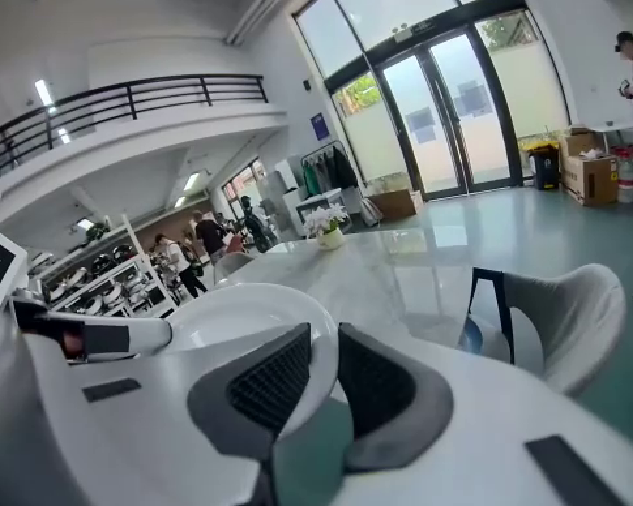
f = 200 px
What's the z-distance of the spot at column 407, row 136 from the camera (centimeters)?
Maybe 258.4 cm.
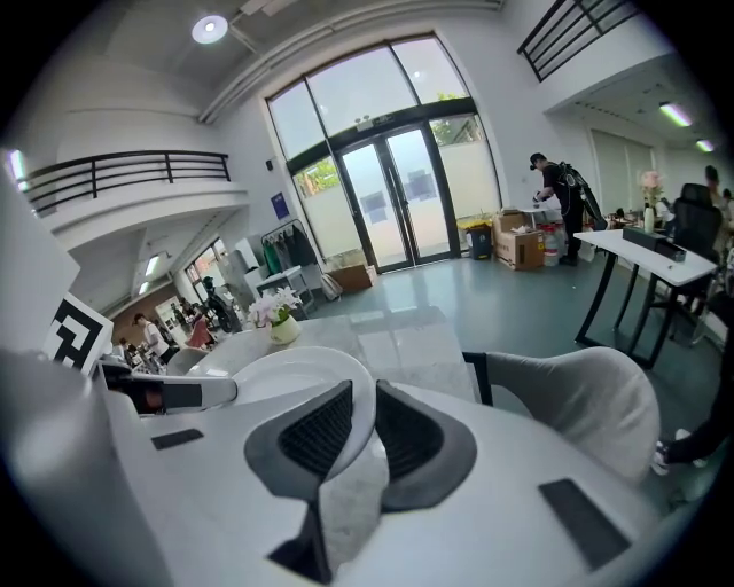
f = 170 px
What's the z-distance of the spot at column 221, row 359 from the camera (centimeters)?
Maybe 62.8 cm.
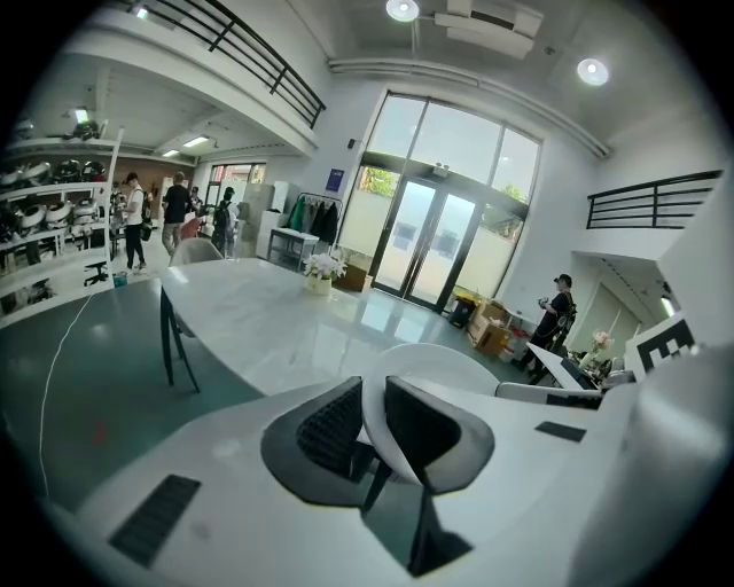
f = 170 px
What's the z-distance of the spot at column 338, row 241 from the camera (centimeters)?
Maybe 358.0 cm.
